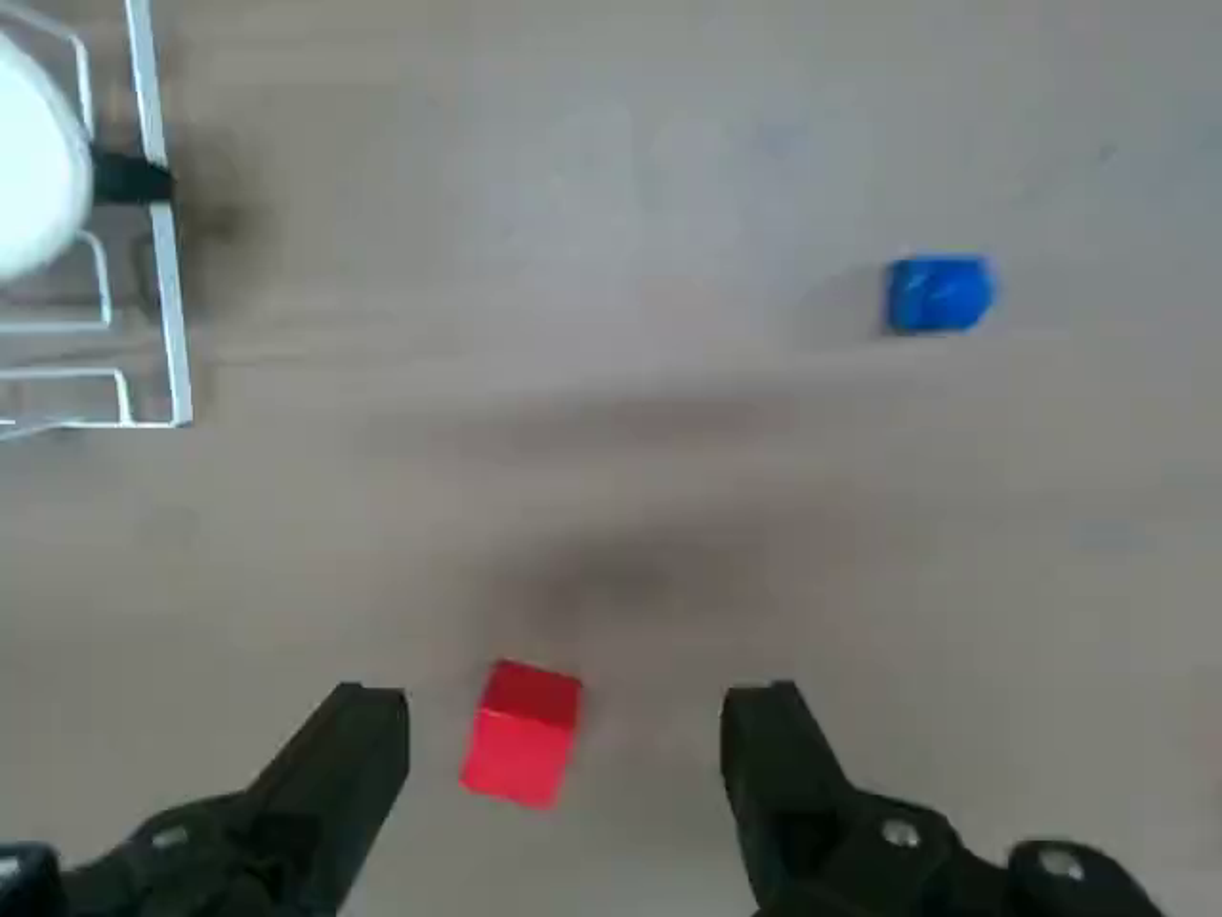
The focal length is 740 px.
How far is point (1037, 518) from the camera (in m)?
0.375
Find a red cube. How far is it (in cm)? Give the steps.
Pixel: (520, 730)
Edge pixels: (506, 799), (540, 668)
Size in pixels = √((540 - 506)² + (799 - 668)²) = 135 px
Physical size ≈ 6.6 cm
Distance = focal length × physical size / size in pixels = 740 × 6.6 / 135 = 36.2 cm
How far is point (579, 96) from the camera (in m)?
0.337
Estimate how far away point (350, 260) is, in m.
0.356
